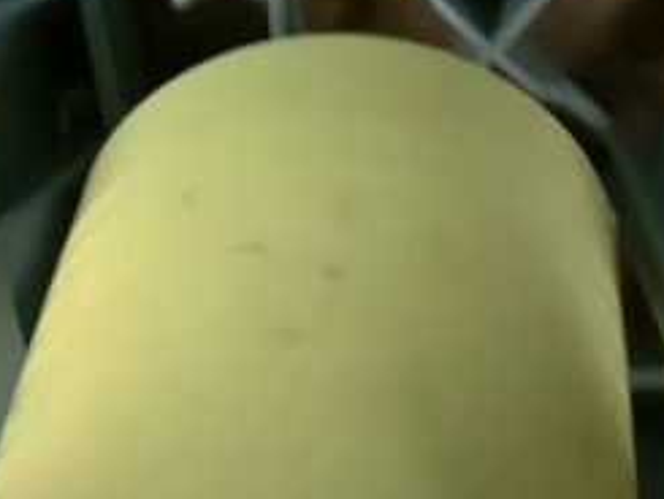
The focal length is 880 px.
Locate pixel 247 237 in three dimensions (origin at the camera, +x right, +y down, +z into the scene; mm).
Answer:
(-8, -1, 88)

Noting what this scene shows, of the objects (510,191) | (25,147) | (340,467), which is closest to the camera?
(340,467)

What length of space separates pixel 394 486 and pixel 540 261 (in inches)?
1.29

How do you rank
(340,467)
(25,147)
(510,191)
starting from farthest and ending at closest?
(25,147)
(510,191)
(340,467)

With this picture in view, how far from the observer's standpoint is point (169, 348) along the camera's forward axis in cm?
8.1

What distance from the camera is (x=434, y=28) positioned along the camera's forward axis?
0.163 meters

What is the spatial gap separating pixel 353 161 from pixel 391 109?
0.034 feet

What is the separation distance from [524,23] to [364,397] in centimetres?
9.2

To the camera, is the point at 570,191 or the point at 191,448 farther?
the point at 570,191

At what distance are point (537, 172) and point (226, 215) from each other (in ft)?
0.124

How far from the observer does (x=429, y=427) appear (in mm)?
76

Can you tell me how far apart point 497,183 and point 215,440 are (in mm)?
44

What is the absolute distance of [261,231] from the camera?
0.288 ft

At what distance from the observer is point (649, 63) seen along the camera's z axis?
0.164 metres

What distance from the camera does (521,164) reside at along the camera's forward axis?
0.103m

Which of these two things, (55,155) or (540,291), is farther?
(55,155)

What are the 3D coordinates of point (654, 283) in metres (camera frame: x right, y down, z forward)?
(0.044, 0.005, 0.122)

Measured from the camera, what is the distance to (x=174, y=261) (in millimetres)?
87

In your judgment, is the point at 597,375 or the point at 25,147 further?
the point at 25,147

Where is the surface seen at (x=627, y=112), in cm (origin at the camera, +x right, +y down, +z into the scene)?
(5.5, -2.6, 16.5)

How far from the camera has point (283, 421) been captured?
75 mm

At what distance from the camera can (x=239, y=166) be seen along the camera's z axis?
94 millimetres

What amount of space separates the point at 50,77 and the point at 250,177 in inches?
3.06
